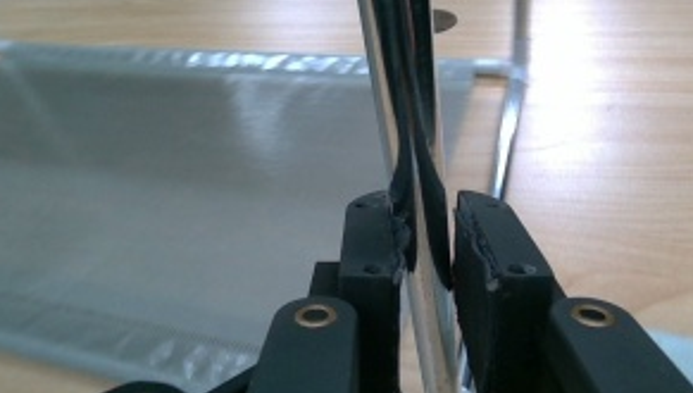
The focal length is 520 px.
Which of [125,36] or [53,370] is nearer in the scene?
[53,370]

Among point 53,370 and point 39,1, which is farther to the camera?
point 39,1

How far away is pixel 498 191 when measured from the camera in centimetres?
26.6

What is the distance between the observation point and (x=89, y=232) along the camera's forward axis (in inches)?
11.54

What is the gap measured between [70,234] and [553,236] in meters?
0.26

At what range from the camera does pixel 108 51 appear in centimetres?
47.4

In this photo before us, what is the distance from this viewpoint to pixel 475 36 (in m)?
0.40

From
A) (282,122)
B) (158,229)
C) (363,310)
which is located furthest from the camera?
(282,122)

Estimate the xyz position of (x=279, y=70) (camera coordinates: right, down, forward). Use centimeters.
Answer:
(-5.0, -9.6, 40.2)

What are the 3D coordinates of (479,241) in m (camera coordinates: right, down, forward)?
(0.022, 0.008, 0.085)

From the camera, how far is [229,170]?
31.7cm

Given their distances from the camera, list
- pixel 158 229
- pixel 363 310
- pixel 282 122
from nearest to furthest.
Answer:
pixel 363 310 < pixel 158 229 < pixel 282 122

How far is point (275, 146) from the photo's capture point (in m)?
0.33

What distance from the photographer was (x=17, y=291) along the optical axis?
26.8cm

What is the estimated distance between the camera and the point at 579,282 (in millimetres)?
218

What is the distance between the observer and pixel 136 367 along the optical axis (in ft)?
0.73

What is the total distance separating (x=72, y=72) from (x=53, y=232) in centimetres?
20.7

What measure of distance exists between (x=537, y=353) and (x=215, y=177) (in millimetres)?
264

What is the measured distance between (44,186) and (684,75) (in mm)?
414

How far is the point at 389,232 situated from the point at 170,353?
17.1cm

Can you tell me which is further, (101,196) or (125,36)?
(125,36)

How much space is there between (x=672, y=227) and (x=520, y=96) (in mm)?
132

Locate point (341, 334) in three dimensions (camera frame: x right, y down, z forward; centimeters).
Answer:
(0.0, 1.8, 6.6)
